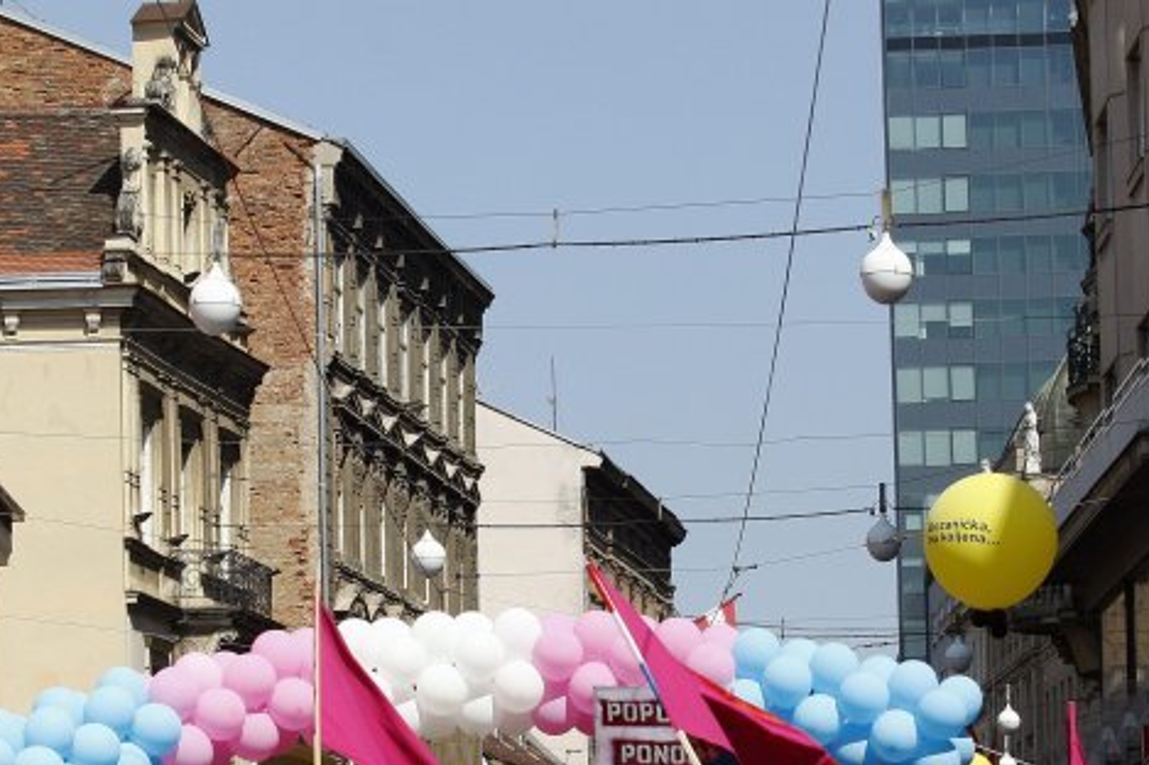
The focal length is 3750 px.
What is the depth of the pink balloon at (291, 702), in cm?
2417.2
